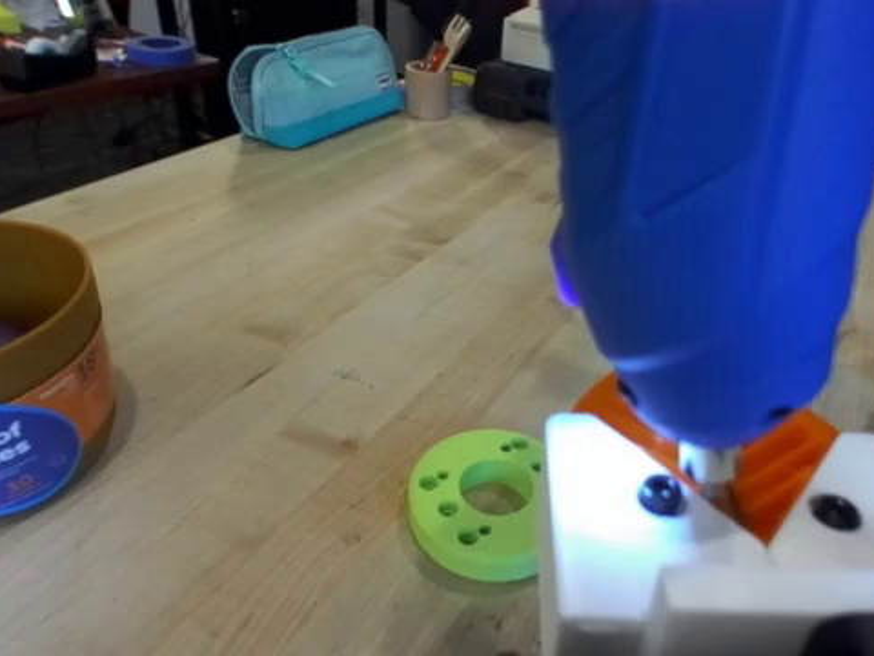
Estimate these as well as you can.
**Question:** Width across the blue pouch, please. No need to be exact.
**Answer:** 4 in

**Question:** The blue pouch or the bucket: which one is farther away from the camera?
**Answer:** the blue pouch

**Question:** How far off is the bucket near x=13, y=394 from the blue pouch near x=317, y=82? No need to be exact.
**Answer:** 22 in

